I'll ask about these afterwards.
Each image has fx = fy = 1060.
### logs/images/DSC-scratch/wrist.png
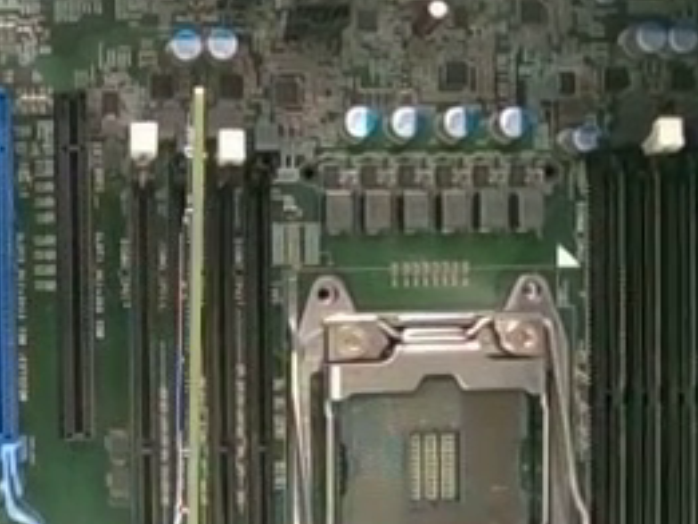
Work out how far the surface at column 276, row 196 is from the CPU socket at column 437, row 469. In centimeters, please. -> 8.5
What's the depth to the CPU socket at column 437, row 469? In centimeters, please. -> 29.0
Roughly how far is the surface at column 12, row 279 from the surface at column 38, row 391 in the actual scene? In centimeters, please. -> 3.1
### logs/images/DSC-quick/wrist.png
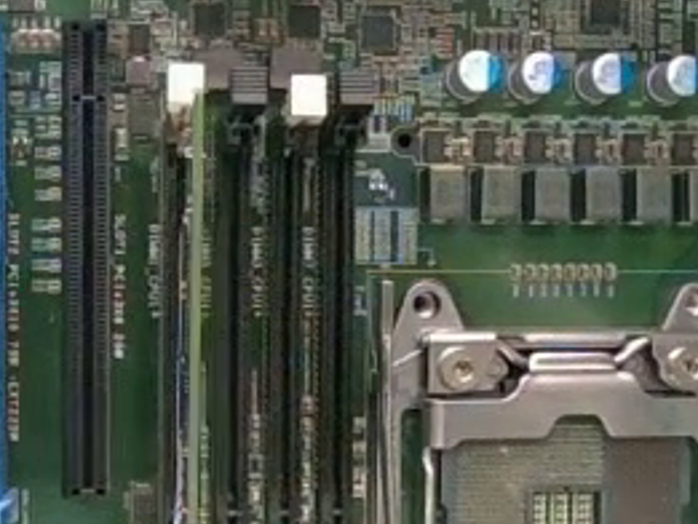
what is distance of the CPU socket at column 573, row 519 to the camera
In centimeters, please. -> 22.0
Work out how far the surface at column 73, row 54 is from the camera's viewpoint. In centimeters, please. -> 19.8
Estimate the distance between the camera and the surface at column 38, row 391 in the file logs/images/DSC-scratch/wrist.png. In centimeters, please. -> 26.8
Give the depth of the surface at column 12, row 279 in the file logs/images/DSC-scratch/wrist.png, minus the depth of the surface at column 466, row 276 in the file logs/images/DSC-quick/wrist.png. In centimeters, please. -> 4.5
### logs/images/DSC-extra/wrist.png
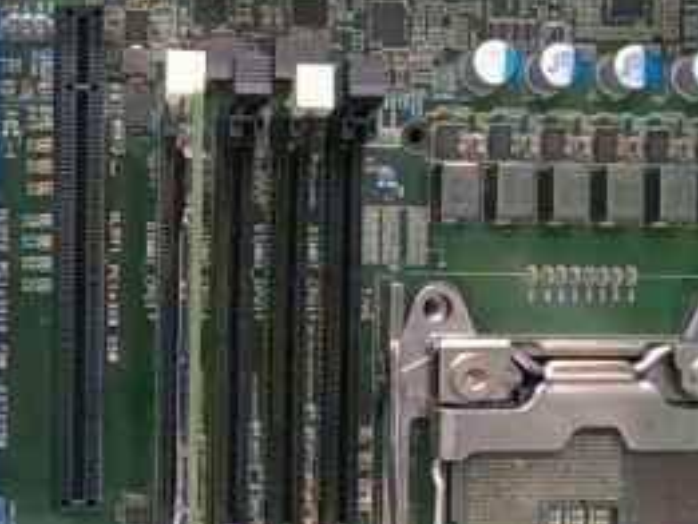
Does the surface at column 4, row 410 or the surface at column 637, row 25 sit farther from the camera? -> surface at column 637, row 25
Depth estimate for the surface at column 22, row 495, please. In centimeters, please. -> 18.6
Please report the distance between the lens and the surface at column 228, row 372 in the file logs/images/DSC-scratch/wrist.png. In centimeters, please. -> 27.8
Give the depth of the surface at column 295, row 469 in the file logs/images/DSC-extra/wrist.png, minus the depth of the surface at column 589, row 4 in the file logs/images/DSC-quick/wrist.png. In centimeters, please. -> -3.0
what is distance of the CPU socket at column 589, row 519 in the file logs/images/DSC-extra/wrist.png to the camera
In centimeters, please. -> 20.9
